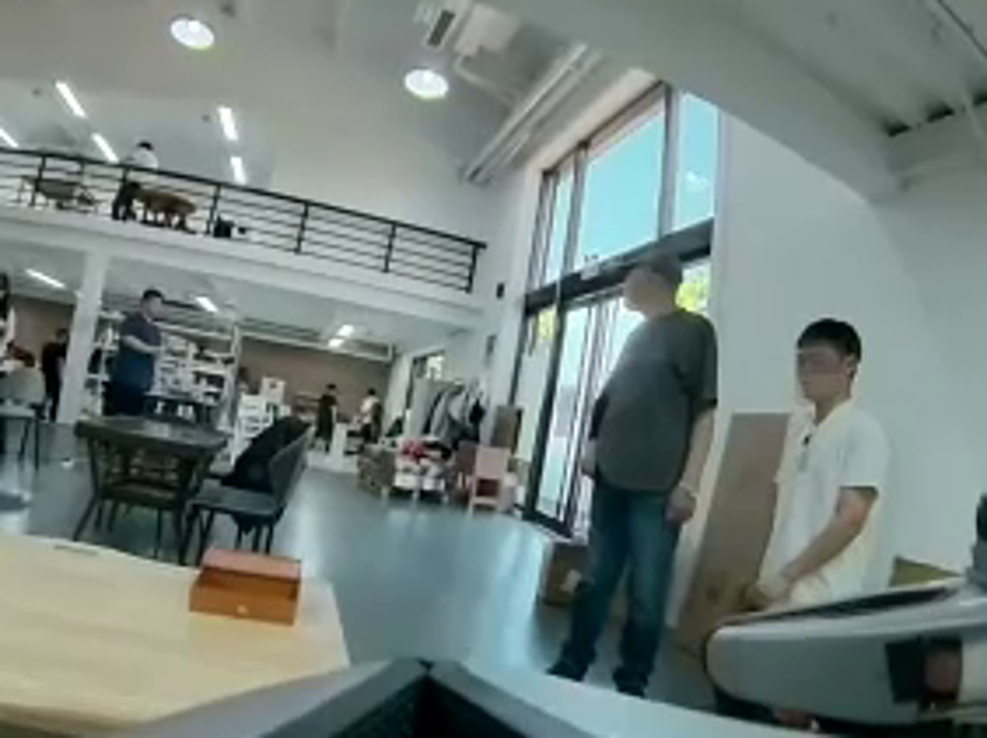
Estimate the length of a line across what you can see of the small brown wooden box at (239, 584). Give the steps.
Actual span: about 25.0 cm
Opposite edges: (195, 578), (299, 594)
Span in pixels = sqrt((299 - 195)^2 + (594 - 578)^2) = 105 px
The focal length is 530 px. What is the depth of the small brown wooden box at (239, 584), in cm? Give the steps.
Depth = focal length * actual span / span in pixels = 530 * 25.0 / 105 = 126.2 cm
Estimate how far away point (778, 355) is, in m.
2.46
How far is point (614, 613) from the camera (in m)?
2.80
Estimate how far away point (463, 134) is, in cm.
696.6
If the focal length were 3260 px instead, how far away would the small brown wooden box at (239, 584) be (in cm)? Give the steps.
Depth = focal length * actual span / span in pixels = 3260 * 25.0 / 105 = 776.2 cm
